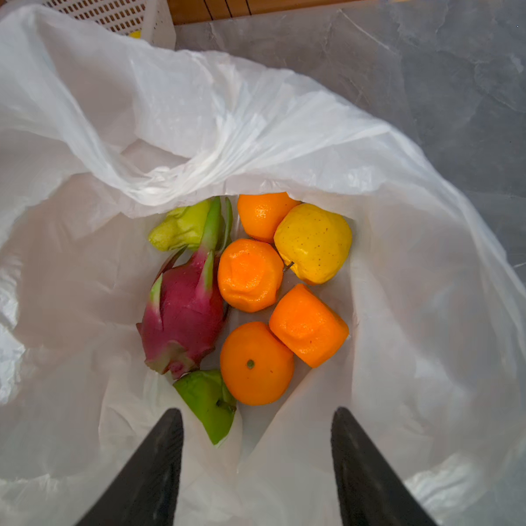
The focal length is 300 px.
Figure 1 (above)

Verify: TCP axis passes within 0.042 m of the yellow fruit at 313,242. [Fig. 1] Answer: No.
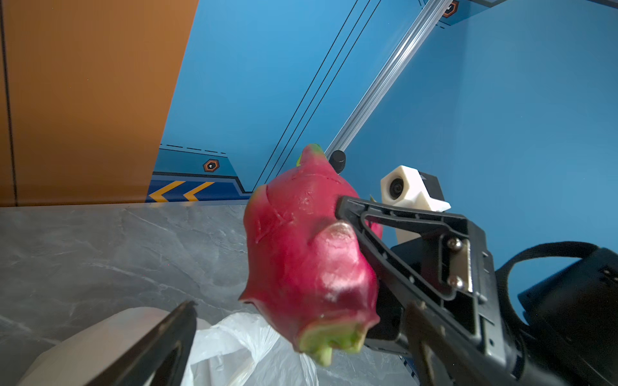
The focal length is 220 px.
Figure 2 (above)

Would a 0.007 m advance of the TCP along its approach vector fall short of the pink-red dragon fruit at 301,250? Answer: Yes.
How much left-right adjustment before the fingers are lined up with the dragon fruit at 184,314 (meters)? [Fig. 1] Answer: left by 0.068
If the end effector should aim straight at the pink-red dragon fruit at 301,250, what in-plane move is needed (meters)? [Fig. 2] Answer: right by 0.001; up by 0.018
